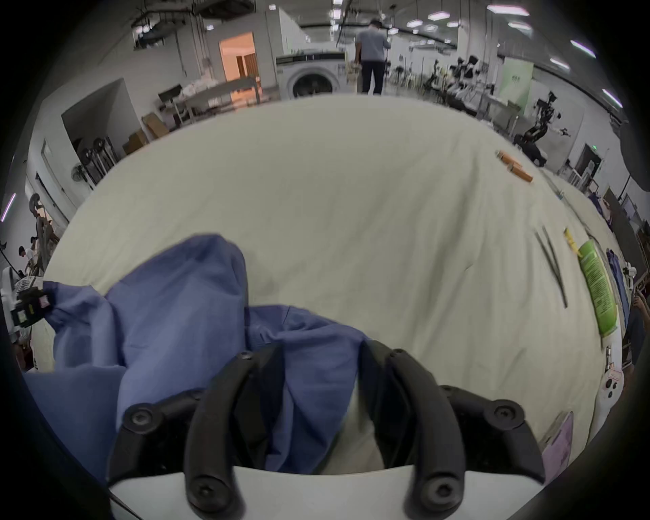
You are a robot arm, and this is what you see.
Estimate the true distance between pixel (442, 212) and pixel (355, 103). 0.519 m
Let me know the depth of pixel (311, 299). 0.134 m
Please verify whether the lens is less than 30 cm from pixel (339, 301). yes
